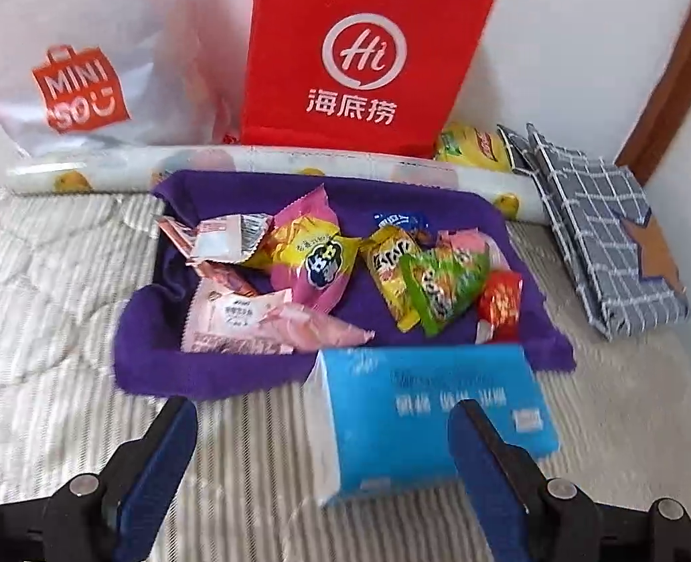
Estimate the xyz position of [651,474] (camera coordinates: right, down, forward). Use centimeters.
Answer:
(30.9, 18.6, 29.1)

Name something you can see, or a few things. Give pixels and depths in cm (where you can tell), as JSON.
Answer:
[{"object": "checked cloth", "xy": [602, 236]}, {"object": "white Miniso bag", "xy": [80, 55], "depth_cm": 27.3}, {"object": "blue tissue pack", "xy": [438, 416]}, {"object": "red paper bag", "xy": [361, 55], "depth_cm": 37.1}, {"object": "purple cloth", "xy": [208, 369], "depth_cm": 24.3}]

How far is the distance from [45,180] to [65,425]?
0.848 feet

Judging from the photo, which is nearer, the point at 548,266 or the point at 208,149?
the point at 208,149

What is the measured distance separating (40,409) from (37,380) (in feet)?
0.08

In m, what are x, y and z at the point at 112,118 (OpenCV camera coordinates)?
(-0.225, -0.161, 0.333)

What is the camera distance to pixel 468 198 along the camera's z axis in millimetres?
447

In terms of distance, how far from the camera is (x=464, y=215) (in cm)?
44.6

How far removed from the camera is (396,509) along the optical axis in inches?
9.39

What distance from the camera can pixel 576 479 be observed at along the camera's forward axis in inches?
10.92

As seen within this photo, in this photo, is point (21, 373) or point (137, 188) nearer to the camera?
point (21, 373)

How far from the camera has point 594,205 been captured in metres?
0.51

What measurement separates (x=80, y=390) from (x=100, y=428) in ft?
0.11

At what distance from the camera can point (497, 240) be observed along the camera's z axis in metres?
0.42

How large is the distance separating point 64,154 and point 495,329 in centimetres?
44.8

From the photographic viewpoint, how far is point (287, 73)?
1.243 ft

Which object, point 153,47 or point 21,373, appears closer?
point 21,373

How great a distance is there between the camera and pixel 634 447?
310mm
